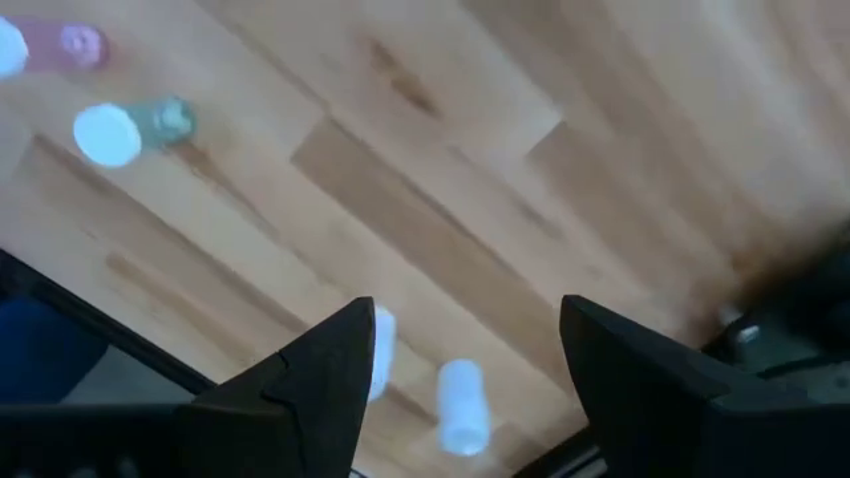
Holding the pink-red bottle at pixel (45,45) still, which way must the gripper be shifted, right or left as the camera sees it, to end up at the pink-red bottle at pixel (45,45)?
A: left
B: right
Answer:
A
To approach the pink-red bottle at pixel (45,45) from its side facing toward the gripper, should you come in from the right or left, in the camera's view?
A: left
B: right
Answer:
B
Viewing this photo on a small screen that starts at the top and scrolls down, which of the white cap at pixel (108,134) or the pink-red bottle at pixel (45,45) comes into view last?
A: the pink-red bottle
B: the white cap
Answer:
B
